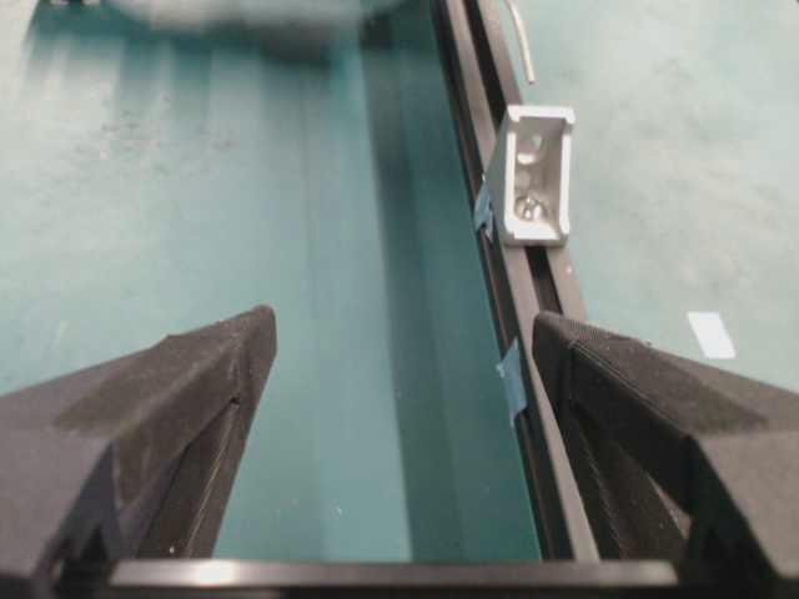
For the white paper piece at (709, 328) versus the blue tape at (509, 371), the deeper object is the white paper piece.
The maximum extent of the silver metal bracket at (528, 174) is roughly 3.8 centimeters.
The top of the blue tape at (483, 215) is 3.3 centimeters above the table.
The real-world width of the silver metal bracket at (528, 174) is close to 2.4 centimeters.
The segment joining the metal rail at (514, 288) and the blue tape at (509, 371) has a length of 2.2 centimeters.
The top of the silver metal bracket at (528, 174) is 6.2 centimeters above the table.
